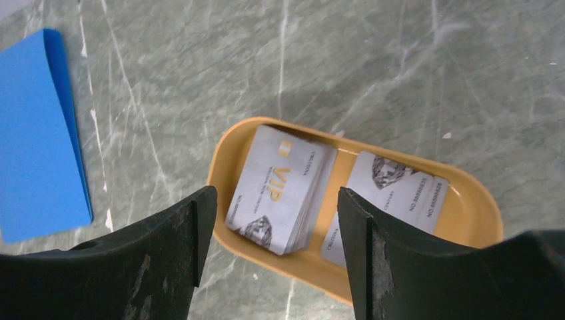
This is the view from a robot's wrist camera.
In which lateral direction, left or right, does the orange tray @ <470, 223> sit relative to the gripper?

Going by the photo, right.

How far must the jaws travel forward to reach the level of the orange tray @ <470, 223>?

Roughly 0.9 cm ahead of the tips.

